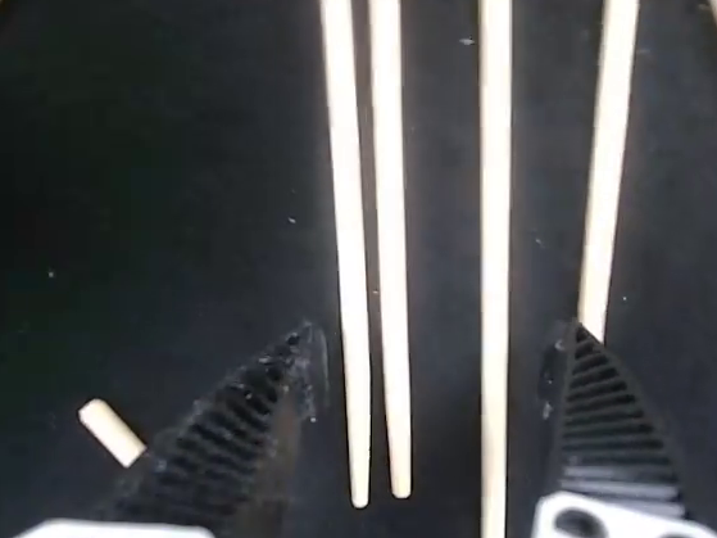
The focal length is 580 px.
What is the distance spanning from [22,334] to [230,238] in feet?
0.174

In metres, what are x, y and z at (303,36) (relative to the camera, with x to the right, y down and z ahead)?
(-0.012, -0.049, 0.123)

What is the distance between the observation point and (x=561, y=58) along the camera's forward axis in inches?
5.01

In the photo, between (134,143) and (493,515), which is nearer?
(134,143)

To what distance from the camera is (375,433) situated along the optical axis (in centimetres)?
14.9

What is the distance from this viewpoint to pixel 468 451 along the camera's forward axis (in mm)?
152

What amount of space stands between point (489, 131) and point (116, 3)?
83 millimetres

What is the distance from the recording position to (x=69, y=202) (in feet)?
0.424

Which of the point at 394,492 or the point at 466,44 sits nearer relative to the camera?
the point at 466,44

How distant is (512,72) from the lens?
12.7cm

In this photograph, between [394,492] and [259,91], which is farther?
[394,492]

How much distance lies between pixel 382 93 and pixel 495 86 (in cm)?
2.5

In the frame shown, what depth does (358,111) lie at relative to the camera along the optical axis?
0.127m

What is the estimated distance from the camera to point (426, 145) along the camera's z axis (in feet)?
0.428

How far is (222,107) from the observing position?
0.126m

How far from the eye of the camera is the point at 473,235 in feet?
0.449

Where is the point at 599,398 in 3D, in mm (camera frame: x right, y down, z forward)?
(41, 22, 99)

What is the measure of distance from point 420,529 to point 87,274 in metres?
0.107

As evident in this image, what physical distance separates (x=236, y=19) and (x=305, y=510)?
0.120 metres

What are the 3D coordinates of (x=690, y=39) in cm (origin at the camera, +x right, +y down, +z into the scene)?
(7.4, -5.1, 12.8)
